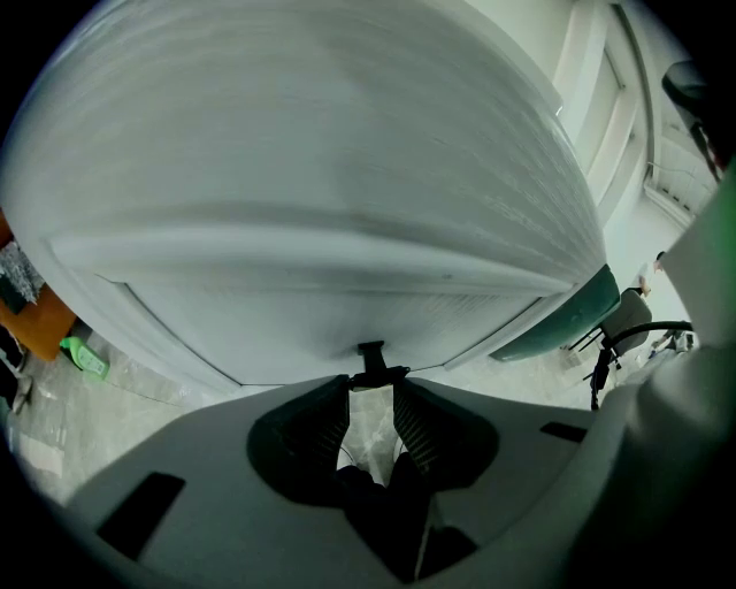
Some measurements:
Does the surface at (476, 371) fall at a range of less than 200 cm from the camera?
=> Yes
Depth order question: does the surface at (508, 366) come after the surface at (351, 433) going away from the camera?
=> Yes
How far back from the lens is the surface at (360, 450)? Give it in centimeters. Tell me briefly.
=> Maybe 41.5 cm.
